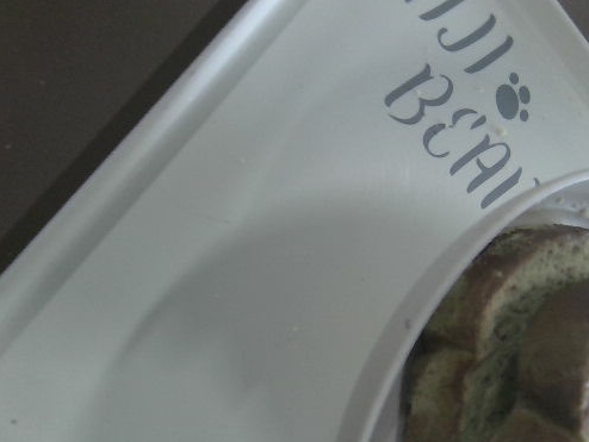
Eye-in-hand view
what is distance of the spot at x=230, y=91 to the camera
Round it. approximately 8 inches
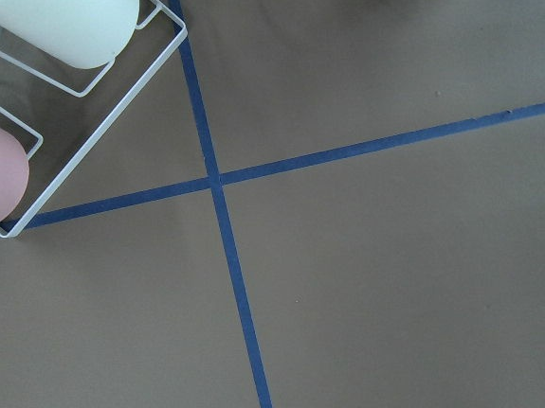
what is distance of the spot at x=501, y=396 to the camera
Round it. approximately 15 inches
